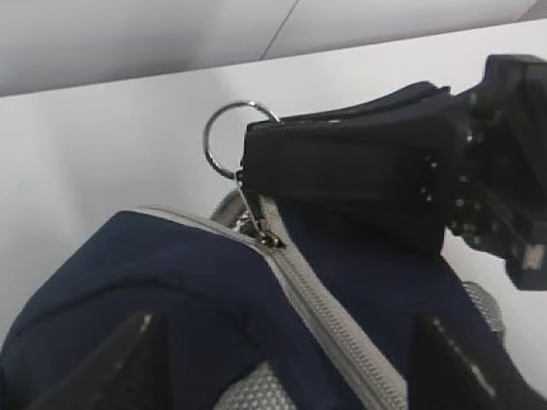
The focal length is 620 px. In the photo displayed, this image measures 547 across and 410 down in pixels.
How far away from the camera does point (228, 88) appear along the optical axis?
458 mm

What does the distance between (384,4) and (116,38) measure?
0.261 m

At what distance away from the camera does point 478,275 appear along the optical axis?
1.596 ft

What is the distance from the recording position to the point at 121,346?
0.100m

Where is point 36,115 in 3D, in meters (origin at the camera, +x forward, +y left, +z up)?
(0.379, 0.144, 0.054)

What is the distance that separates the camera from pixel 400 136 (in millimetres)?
198

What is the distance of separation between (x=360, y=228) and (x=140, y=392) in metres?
0.122

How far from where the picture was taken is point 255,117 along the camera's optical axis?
45.7cm

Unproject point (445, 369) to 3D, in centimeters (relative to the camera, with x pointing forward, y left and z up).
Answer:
(9.8, -2.7, -2.5)

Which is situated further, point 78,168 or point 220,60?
point 220,60

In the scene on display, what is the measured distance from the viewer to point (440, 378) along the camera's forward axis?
0.100 metres

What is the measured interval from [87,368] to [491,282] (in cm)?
44.3

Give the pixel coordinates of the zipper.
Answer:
[332, 327]

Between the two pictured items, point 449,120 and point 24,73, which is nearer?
point 449,120

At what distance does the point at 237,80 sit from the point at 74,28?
0.119 metres

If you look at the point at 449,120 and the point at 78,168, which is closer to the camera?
the point at 449,120

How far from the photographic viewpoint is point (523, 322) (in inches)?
18.97

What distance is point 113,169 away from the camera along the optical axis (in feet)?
1.265
